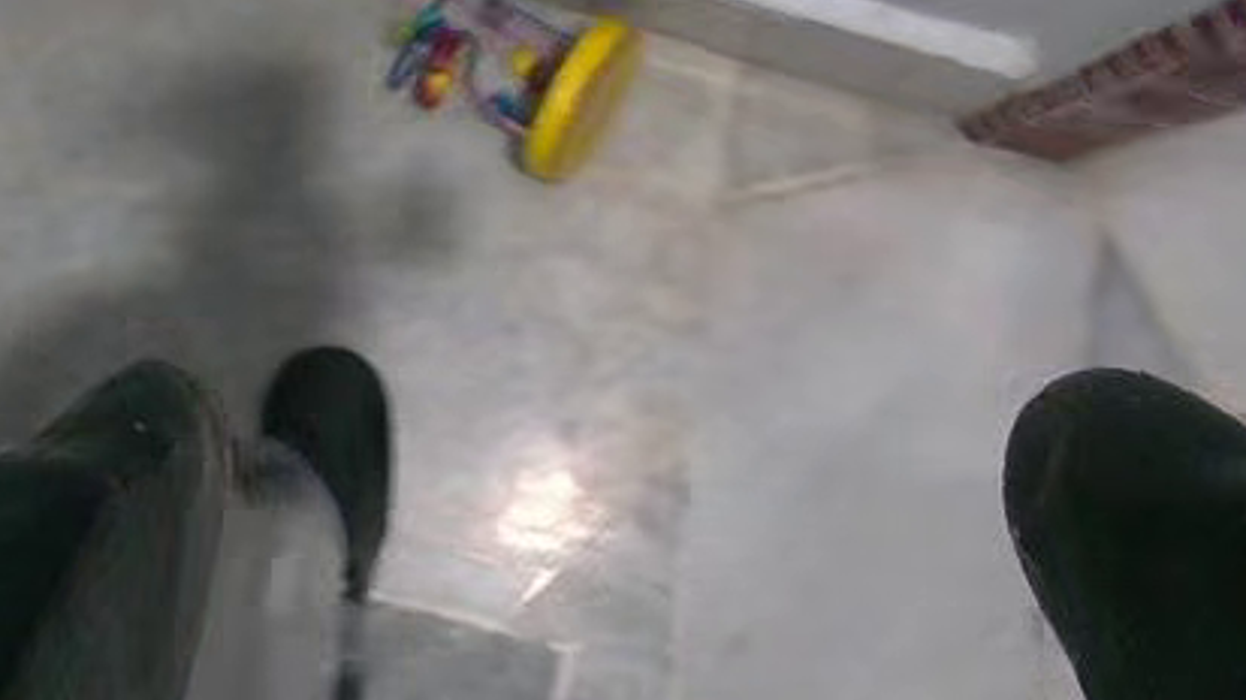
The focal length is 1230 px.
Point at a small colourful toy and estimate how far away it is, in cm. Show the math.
Location: (463, 31)
Edge pixels: (399, 44), (615, 111)
Apparent size = sqrt((615 - 399)^2 + (111 - 44)^2) = 226 px
Physical size: about 11.9 cm
Distance = focal length * physical size / apparent size = 1230 * 11.9 / 226 = 64.8 cm
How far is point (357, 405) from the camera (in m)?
0.62
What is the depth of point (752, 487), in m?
0.66
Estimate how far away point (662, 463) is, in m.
0.65
